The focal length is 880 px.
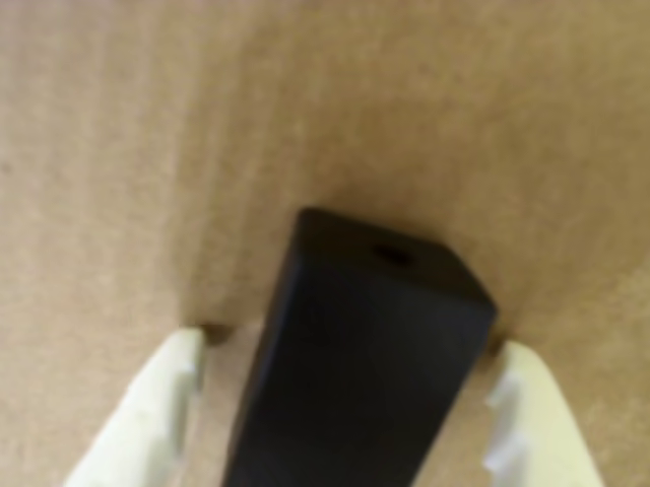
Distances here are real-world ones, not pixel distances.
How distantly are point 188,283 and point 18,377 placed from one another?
0.088ft

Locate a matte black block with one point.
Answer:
[372, 356]

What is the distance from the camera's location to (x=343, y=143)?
9.8 centimetres

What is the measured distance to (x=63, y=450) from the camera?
119 millimetres

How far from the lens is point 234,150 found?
98 millimetres

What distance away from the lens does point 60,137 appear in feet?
0.314

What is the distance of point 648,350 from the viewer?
0.389 ft

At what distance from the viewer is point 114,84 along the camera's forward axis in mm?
93

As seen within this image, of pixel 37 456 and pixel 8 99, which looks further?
pixel 37 456

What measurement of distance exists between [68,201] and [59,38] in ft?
0.062

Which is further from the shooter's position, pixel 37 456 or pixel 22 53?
pixel 37 456

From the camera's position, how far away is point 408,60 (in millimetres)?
94

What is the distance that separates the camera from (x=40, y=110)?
3.70 inches

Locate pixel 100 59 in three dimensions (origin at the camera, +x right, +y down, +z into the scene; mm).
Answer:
(-24, -18, 92)

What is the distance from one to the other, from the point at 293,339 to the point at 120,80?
0.033 m

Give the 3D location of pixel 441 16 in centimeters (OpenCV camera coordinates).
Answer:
(1.2, -2.3, 9.2)
